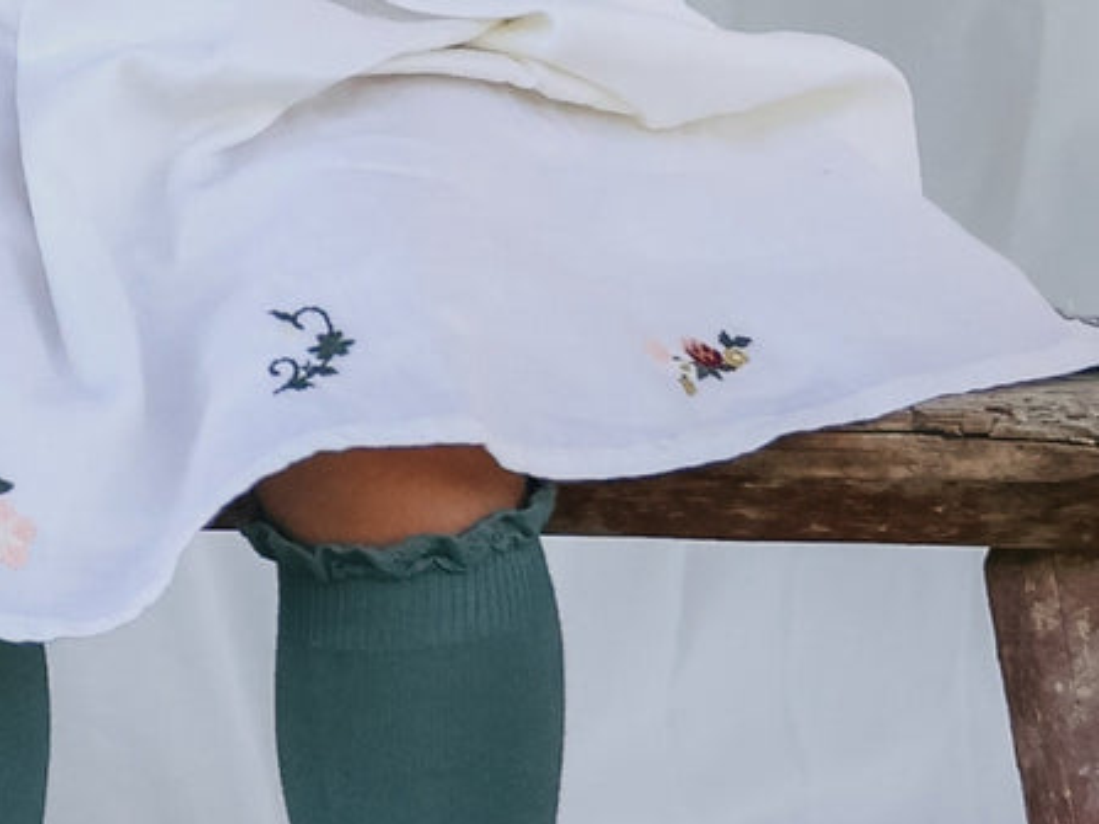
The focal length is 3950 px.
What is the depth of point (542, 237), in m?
1.131
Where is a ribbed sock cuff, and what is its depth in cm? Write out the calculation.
Position in the image: (414, 584)
Opposite edges: (281, 601), (547, 571)
Apparent size = √((547 - 281)² + (601 - 571)²) = 268 px
True size ≈ 7.6 cm
Distance = focal length · true size / apparent size = 3950 · 7.6 / 268 = 112.0 cm
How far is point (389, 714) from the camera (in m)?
1.136
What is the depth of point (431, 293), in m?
1.088
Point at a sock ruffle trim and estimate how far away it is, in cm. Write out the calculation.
Position in the image: (409, 549)
Opposite edges: (264, 557), (544, 527)
Apparent size = √((544 - 264)² + (557 - 527)²) = 282 px
True size ≈ 8.0 cm
Distance = focal length · true size / apparent size = 3950 · 8.0 / 282 = 112.1 cm
